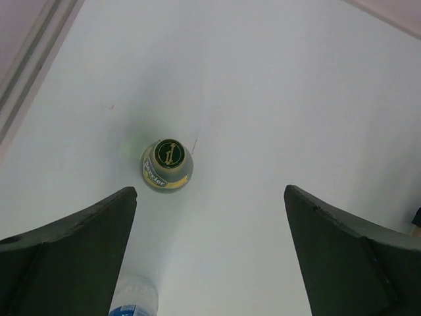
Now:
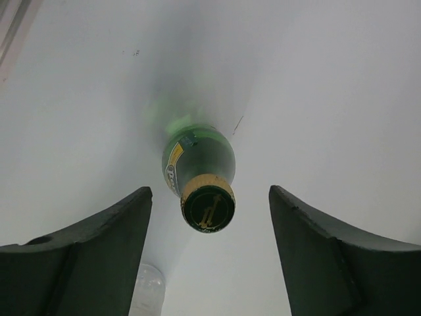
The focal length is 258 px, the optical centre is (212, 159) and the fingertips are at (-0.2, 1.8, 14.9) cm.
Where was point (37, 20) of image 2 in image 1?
[35, 100]
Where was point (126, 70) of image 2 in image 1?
[105, 120]
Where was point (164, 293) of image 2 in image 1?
[158, 302]
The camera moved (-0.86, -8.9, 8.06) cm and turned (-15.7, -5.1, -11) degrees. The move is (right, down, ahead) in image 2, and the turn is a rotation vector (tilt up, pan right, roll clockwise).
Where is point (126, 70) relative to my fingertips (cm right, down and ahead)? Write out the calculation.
In image 1: (105, 120)
Lens distortion: small
With the camera's turn undone = (105, 120) rotated by (15.7, 5.1, 11) degrees = (139, 26)
Disparity in y = 26 - 70 = -44 px
Pixels from centre = 26 - 159 = -133 px
Depth = (focal length * move down - pixels from centre * move ahead) / disparity = (258 * (-8.9) - (-133) * 8.06) / (-44) = (-2296.2 - (-1071.98)) / (-44) = -1224.22 / (-44) = 27.8 cm
Right of the camera: about -9.3 cm
Down from the camera: about -9.7 cm
From the fingertips = (right, down, depth) - fingertips = (-9.3, -9.7, 27.8) - (-0.2, 1.8, 14.9) = (-9.1, -11.5, 12.9) cm
Between the fingers? no
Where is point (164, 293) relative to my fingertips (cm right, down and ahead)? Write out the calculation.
In image 1: (158, 302)
Lens distortion: small
With the camera's turn undone = (158, 302) rotated by (15.7, 5.1, 11) degrees = (169, 210)
Disparity in y = 210 - 293 = -83 px
Pixels from centre = 210 - 159 = 51 px
Depth = (focal length * move down - pixels from centre * move ahead) / disparity = (258 * (-8.9) - 51 * 8.06) / (-83) = (-2296.2 - 411.06) / (-83) = -2707.26 / (-83) = 32.6 cm
Right of the camera: about -6.2 cm
Down from the camera: about 17.0 cm
From the fingertips = (right, down, depth) - fingertips = (-6.2, 17.0, 32.6) - (-0.2, 1.8, 14.9) = (-6.0, 15.2, 17.7) cm
Between the fingers? no
